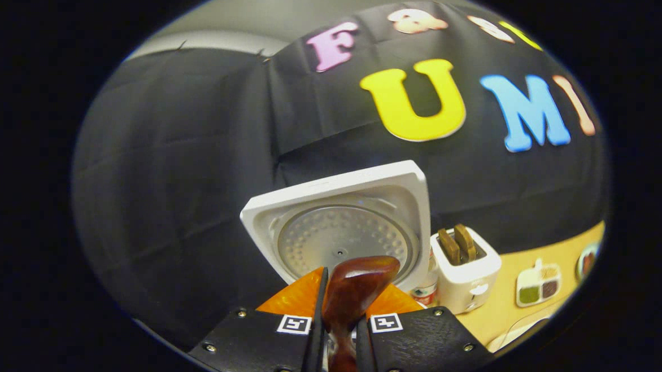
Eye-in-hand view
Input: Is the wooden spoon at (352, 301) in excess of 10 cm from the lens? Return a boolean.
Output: False
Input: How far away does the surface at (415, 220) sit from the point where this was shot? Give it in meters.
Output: 0.18 m, roughly.
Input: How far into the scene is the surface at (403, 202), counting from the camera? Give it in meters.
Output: Roughly 0.18 m.
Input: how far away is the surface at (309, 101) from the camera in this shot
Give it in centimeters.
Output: Depth: 72 cm.
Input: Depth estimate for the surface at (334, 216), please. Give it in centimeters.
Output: The surface at (334, 216) sits about 20 cm away.
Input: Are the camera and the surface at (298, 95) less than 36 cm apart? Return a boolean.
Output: False
